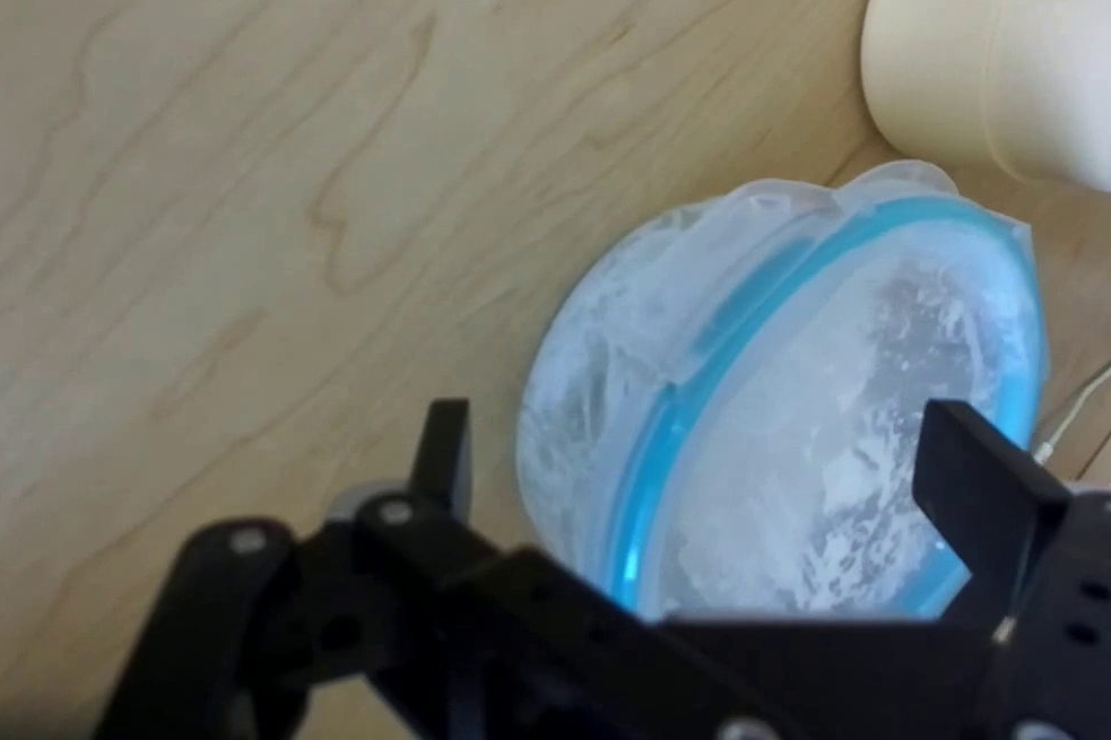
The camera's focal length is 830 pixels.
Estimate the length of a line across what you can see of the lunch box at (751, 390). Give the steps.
Real size ≈ 16.0 cm
Edge pixels: (524, 390), (1041, 390)
Apparent size = 1041 - 524 = 517 px
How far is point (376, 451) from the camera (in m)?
0.24
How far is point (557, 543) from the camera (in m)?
0.24
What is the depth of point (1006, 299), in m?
0.23
